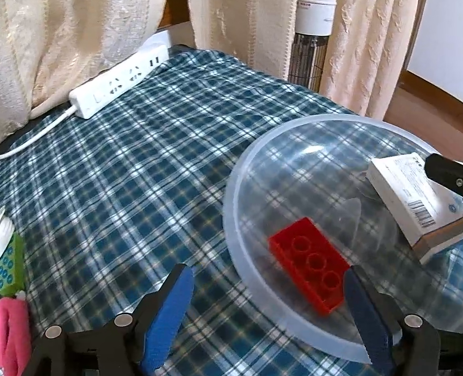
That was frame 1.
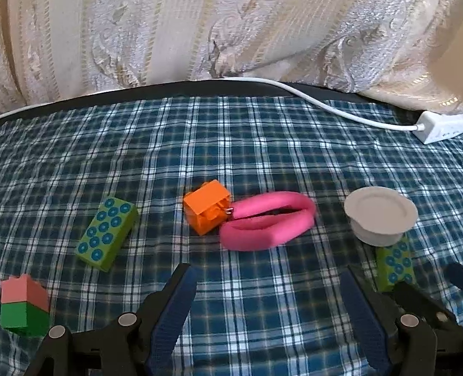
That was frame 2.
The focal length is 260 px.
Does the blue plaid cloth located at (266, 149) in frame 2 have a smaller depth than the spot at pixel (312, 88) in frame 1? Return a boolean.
true

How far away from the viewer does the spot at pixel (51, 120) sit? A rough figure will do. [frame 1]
~34 cm

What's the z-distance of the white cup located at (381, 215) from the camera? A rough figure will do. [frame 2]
~19 cm

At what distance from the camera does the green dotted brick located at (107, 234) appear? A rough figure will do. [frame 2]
~19 cm

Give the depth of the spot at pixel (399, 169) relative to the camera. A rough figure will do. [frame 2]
~26 cm

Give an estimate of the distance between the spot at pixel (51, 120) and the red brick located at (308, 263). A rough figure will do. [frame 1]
~42 cm

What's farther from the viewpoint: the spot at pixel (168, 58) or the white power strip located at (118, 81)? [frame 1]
the spot at pixel (168, 58)

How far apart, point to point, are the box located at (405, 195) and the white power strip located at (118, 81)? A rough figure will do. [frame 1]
~39 cm

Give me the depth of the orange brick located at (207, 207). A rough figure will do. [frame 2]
~19 cm

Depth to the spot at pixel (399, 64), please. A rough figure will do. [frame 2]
~32 cm

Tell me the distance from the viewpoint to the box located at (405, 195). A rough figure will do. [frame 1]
~17 cm

